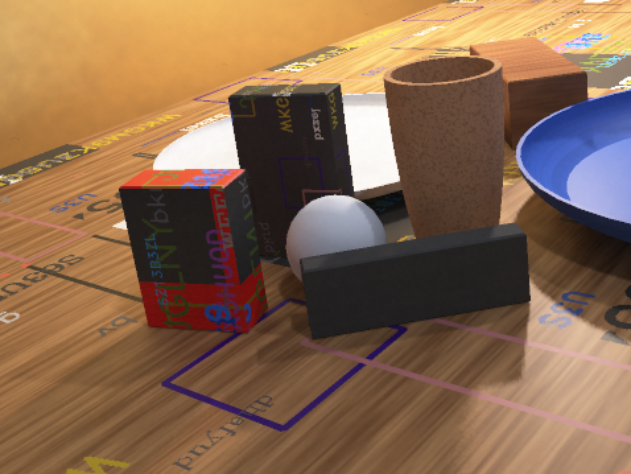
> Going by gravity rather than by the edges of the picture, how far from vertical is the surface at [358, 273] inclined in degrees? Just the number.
0
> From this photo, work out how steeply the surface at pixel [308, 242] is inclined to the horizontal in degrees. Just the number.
63
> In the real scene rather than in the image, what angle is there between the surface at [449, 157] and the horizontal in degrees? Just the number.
87
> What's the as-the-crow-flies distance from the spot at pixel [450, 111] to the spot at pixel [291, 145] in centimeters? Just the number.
7.1
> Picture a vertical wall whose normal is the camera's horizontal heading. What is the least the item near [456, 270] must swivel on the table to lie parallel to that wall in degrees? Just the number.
6
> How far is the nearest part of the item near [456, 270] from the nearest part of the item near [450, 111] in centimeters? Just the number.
3.0
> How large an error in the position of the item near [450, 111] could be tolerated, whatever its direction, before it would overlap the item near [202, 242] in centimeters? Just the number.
6.8
